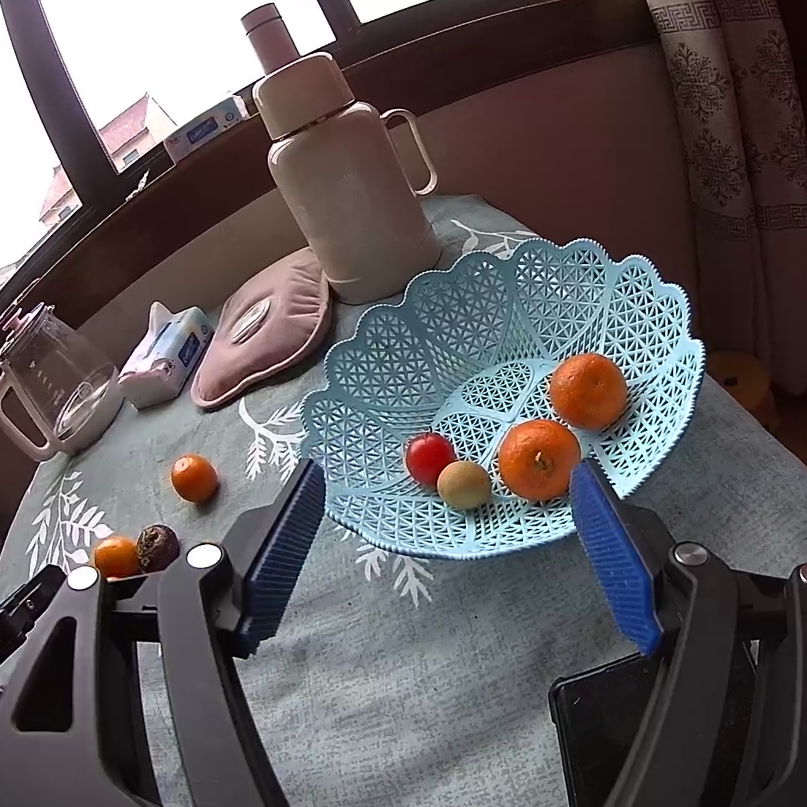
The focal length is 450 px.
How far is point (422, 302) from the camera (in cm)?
31.4
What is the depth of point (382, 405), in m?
0.285
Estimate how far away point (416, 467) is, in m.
0.235
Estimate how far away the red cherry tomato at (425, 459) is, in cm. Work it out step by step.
Real size ≈ 2.7 cm
Edge pixels: (412, 476), (442, 437)
Size in pixels = √((442 - 412)² + (476 - 437)²) = 49 px
Depth = focal length × real size / size in pixels = 450 × 2.7 / 49 = 24.8 cm
